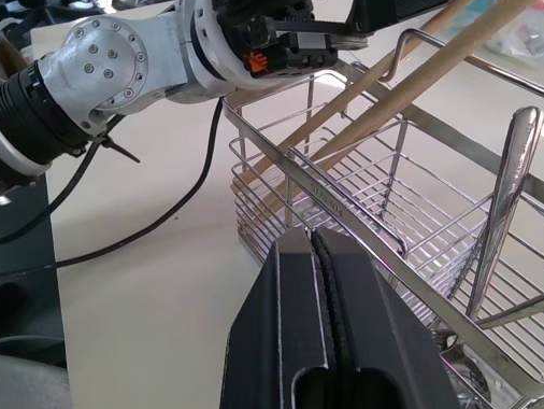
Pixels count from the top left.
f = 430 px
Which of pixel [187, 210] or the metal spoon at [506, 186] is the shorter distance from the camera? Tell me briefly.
the metal spoon at [506, 186]

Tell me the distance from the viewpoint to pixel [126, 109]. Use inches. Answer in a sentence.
Pixel [126, 109] sits about 10.1 inches away.

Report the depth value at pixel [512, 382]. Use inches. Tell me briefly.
Around 5.8 inches.

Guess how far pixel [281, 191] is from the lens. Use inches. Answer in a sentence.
It's 10.4 inches away.

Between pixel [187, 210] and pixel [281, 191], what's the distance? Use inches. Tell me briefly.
Estimated: 5.3 inches.

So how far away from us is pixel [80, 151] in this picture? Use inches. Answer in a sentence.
That's 11.0 inches.

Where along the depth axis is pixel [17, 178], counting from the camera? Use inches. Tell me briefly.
Depth: 10.6 inches.

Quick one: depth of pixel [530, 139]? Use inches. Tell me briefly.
6.7 inches from the camera.

